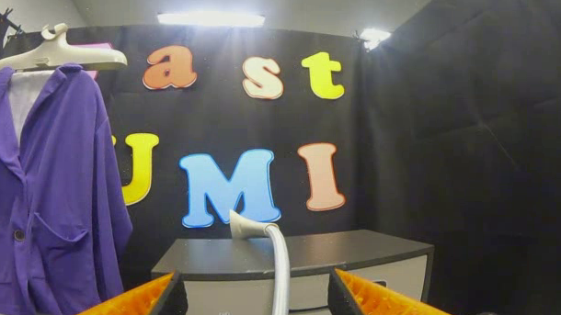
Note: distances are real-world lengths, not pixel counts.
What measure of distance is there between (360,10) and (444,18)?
2.29 metres

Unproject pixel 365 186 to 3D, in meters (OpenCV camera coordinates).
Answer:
(0.345, 0.137, 1.184)

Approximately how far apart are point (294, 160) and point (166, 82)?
63.5cm

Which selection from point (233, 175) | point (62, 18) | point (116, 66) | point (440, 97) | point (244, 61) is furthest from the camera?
point (62, 18)

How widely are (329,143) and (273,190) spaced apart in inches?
12.99

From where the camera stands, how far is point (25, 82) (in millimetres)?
455

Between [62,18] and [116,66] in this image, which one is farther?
[62,18]

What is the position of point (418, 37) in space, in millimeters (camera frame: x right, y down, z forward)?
(555, -532, 1010)

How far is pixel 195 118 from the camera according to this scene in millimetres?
1116

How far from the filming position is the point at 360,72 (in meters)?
1.39

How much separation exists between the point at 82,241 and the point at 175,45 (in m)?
1.08

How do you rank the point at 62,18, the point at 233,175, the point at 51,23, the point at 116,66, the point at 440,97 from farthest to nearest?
the point at 62,18, the point at 51,23, the point at 233,175, the point at 440,97, the point at 116,66

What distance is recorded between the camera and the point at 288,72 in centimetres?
129.4

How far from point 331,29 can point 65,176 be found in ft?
11.29

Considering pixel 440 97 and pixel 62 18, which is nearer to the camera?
pixel 440 97

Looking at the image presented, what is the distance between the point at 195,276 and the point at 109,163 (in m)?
0.29

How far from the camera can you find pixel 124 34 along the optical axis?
44.31 inches

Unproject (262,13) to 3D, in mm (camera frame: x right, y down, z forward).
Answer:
(-165, -1770, 2887)

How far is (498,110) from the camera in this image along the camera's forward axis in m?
0.68

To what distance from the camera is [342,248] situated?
1.970 ft

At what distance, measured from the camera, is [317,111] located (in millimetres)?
1267

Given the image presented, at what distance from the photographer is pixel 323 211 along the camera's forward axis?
114.0 cm

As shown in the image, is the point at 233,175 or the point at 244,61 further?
the point at 244,61
